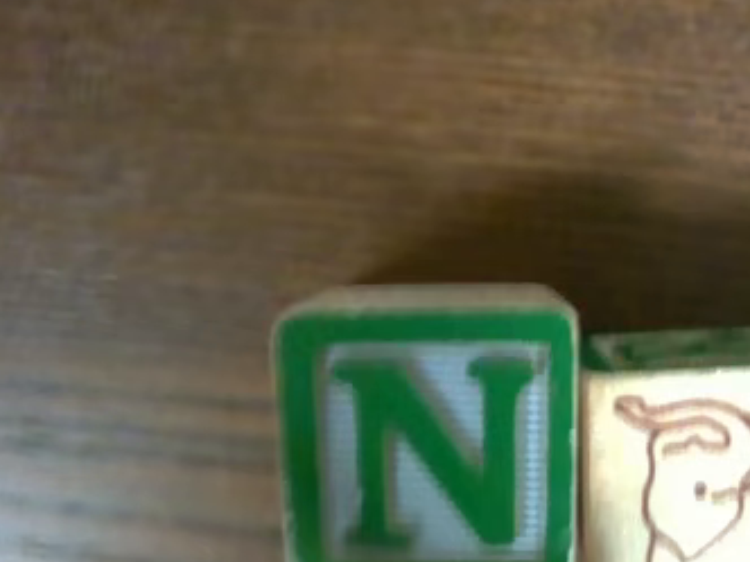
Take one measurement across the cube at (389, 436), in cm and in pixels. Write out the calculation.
Physical size ≈ 2.9 cm
Endpoints: (281, 436), (574, 436)
Apparent size = 574 - 281 = 293 px
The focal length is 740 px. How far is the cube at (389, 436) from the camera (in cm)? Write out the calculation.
Distance = focal length × physical size / apparent size = 740 × 2.9 / 293 = 7.3 cm
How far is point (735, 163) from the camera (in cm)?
9.8
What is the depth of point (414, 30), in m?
0.097
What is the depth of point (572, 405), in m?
0.072
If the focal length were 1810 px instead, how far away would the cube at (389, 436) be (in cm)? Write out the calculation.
Distance = focal length × physical size / apparent size = 1810 × 2.9 / 293 = 17.9 cm
